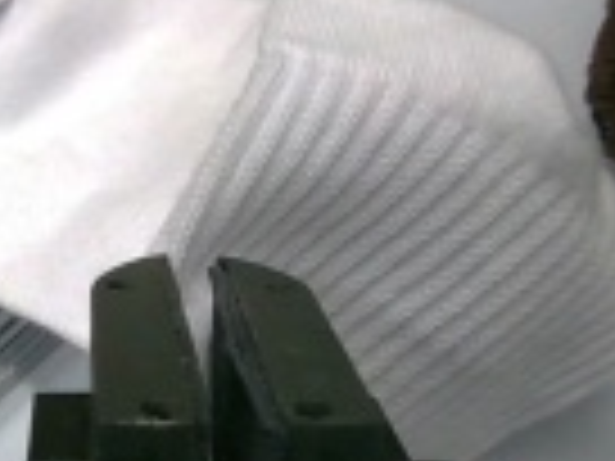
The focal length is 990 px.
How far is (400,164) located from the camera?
0.11 metres

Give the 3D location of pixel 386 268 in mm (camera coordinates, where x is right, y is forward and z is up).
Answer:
(9, 121, -5)

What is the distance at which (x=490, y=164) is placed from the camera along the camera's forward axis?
0.11 m

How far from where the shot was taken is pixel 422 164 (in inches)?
4.40

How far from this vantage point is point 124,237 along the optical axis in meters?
0.17

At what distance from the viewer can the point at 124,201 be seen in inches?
6.82

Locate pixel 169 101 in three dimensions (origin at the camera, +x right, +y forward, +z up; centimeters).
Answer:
(-2.6, 18.5, 2.4)

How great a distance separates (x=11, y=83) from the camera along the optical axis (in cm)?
18.2

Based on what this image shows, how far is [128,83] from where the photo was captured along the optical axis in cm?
18.7

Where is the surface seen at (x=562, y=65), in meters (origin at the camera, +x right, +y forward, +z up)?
(0.047, 0.204, 0.031)

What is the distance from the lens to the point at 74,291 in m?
0.17

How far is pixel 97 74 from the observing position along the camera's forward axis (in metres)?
0.19
